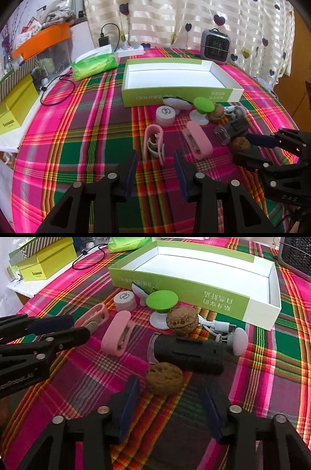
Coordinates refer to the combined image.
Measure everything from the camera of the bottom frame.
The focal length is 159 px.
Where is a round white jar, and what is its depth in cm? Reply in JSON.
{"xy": [124, 301], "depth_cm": 18.2}
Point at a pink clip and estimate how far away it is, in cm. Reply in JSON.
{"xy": [93, 317], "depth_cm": 17.2}
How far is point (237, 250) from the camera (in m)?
0.338
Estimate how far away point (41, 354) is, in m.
0.089
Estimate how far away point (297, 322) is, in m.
0.162
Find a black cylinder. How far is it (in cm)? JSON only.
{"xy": [189, 353], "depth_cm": 12.6}
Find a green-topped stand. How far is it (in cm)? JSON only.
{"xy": [160, 307], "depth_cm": 15.1}
